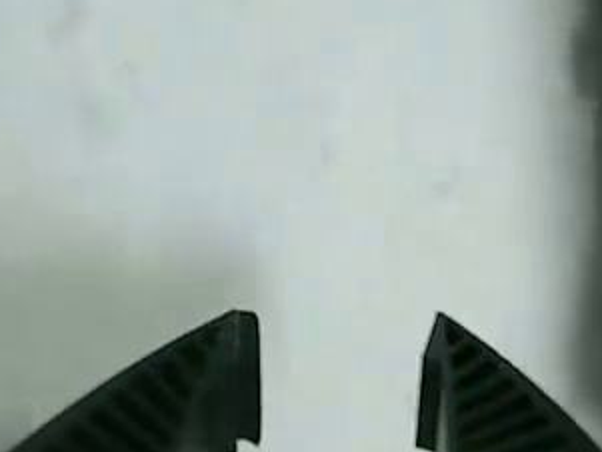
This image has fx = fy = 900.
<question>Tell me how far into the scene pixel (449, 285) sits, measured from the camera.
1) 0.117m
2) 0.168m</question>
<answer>2</answer>
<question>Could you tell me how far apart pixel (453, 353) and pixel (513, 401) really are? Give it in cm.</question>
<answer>1.3cm</answer>
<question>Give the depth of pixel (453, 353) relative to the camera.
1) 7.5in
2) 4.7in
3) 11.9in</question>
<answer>2</answer>
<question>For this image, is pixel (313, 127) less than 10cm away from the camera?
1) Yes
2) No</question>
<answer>2</answer>
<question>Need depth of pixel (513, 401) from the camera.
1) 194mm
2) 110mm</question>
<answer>2</answer>
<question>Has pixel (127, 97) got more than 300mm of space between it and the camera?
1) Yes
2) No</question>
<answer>2</answer>
